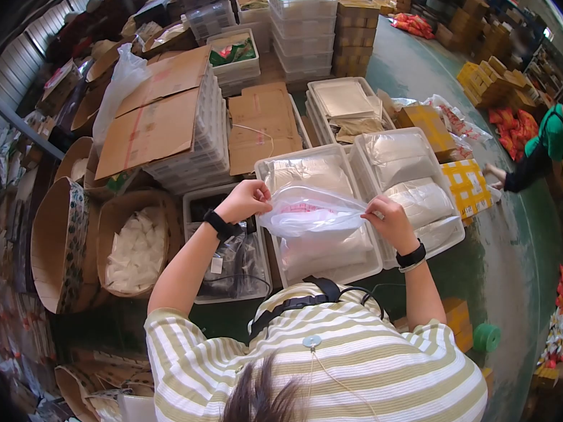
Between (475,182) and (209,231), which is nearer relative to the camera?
(209,231)

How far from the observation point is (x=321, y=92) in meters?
1.224

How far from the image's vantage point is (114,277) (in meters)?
0.956

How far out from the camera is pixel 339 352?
0.193 metres

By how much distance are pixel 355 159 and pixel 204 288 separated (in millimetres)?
909

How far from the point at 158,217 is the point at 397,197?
4.224ft

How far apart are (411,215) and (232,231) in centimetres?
71.3

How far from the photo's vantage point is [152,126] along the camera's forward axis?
0.709 meters

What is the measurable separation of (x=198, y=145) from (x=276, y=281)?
2.508ft

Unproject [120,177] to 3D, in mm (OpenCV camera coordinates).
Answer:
(-834, -169, 911)

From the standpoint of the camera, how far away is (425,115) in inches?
40.81

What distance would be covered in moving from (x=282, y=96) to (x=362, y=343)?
4.765 feet

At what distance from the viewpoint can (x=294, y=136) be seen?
4.011 ft

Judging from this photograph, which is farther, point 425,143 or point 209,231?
point 425,143

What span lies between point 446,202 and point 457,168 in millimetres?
321

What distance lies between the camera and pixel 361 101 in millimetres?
1174

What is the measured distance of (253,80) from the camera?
1.531 metres

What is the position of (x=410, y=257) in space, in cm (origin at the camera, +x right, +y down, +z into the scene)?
(23.6, 8.6, 35.1)

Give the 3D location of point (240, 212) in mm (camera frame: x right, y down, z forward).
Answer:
(-73, 3, 385)

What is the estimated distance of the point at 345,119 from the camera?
44.71 inches
